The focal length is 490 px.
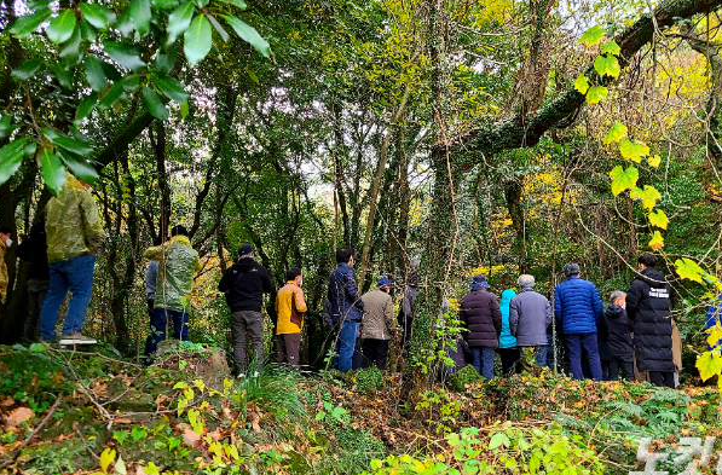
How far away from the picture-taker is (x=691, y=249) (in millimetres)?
9273

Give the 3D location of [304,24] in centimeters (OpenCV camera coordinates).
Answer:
(-83, -314, 727)

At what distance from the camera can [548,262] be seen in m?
11.7

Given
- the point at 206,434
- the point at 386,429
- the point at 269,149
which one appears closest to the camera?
the point at 206,434

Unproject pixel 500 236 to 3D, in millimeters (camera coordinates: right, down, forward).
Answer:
(3414, -30, 11823)

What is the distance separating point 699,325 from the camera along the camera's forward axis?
29.0 feet

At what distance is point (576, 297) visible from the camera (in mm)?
7088

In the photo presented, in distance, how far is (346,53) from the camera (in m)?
7.26

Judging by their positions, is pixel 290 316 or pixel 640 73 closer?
pixel 640 73

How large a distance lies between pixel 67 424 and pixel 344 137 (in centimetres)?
730

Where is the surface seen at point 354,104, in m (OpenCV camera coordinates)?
(-0.10, -2.47, 9.10)

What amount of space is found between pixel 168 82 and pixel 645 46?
220 inches

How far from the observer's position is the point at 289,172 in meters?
10.5

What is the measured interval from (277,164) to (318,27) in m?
3.57

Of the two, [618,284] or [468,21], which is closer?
[468,21]

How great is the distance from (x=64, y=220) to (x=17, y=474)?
2.91m

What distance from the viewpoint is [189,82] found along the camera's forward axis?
7.44 meters

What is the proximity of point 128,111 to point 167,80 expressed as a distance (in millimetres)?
8290

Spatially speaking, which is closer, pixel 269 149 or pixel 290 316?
pixel 290 316

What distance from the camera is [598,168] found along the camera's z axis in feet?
29.7

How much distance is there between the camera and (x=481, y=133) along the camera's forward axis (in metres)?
6.47

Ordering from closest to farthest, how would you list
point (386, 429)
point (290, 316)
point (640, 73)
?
point (640, 73), point (386, 429), point (290, 316)

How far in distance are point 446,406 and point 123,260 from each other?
8.26 metres
